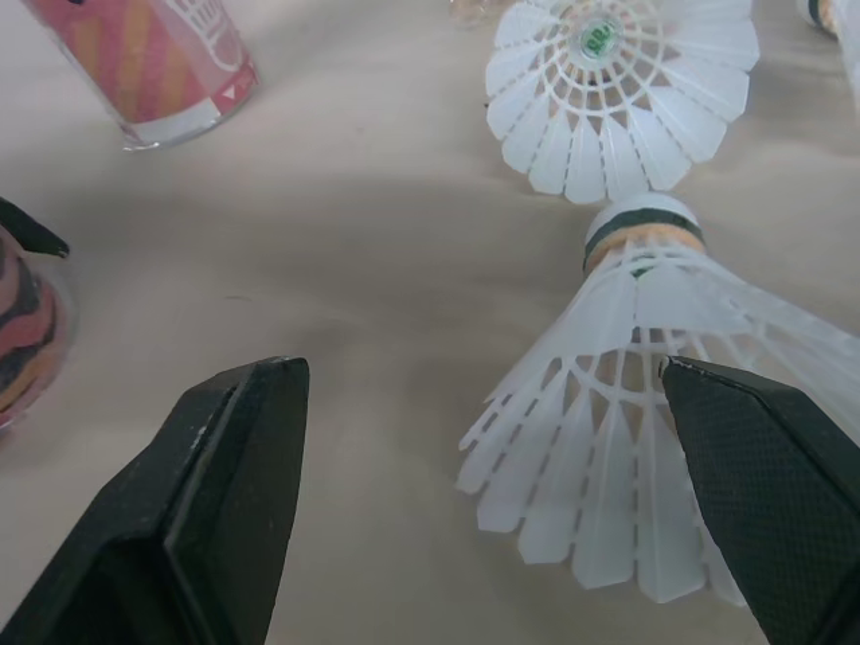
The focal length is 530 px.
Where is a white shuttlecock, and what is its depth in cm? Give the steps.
Location: (613, 93)
Edge pixels: (491, 101), (746, 101)
Size in the image = 746 - 491 = 255 px
Actual size ≈ 7.0 cm
Distance from the camera = focal length × actual size / size in the image = 530 × 7.0 / 255 = 14.5 cm
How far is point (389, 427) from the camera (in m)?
0.12
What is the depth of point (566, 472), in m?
0.10
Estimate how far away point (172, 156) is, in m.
0.23
